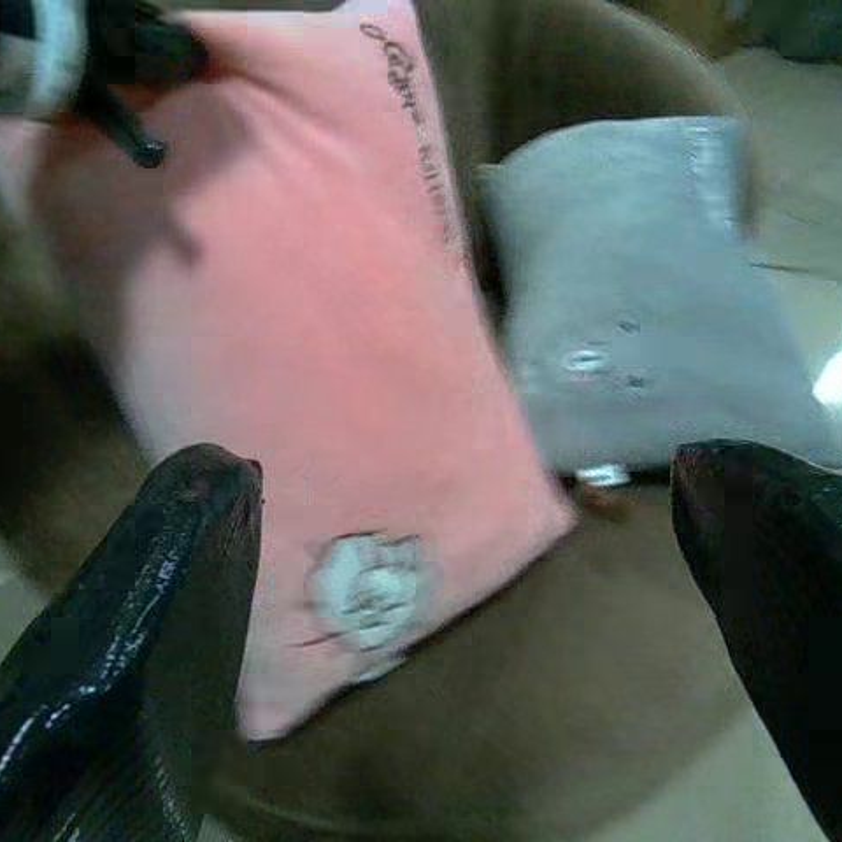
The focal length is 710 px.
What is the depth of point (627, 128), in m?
0.69
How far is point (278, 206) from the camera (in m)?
0.38
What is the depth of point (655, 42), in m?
0.75
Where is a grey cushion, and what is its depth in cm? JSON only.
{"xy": [651, 342], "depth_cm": 53.6}
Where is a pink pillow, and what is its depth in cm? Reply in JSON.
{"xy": [272, 285], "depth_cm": 38.3}
